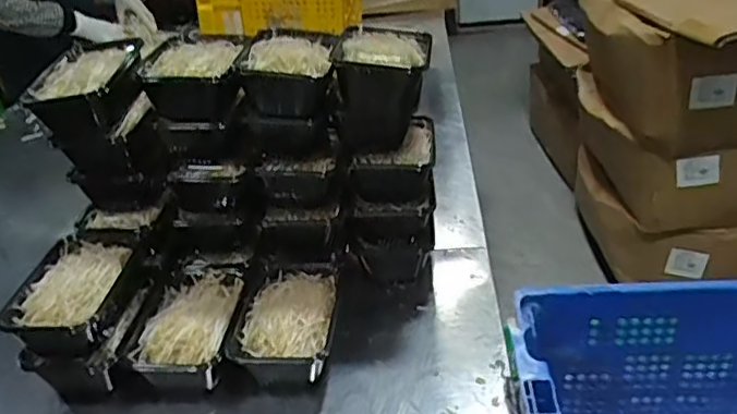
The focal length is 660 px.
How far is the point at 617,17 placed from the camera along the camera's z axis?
163.3 cm

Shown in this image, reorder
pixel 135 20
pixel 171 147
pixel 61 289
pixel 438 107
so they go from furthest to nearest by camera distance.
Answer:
pixel 135 20
pixel 438 107
pixel 171 147
pixel 61 289

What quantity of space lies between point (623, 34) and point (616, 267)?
0.810 meters

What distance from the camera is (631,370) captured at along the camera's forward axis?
2.802 feet

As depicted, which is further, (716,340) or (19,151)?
(19,151)

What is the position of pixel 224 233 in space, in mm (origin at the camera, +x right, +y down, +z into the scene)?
(-199, 37, 915)

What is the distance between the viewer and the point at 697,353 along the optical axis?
33.05 inches

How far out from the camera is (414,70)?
0.774 m

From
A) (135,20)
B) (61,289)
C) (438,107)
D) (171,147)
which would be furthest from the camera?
(135,20)

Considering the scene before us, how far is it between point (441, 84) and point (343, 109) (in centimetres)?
70.6

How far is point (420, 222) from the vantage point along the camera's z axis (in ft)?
2.976

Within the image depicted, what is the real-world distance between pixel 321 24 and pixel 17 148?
0.730 m

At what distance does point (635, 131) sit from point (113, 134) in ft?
4.609

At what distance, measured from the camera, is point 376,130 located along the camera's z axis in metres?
0.848

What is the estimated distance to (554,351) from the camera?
84.5cm

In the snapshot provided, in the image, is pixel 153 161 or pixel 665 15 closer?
pixel 153 161

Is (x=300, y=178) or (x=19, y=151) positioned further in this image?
(x=19, y=151)

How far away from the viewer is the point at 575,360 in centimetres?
85.0

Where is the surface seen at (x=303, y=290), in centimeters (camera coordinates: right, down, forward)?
(-8.4, 10.7, 85.4)

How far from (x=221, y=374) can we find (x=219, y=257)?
0.180 meters

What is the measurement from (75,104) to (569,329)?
0.675 m

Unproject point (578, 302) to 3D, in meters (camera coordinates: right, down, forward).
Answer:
(0.253, 0.115, 0.799)

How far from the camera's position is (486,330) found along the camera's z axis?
86.0 centimetres
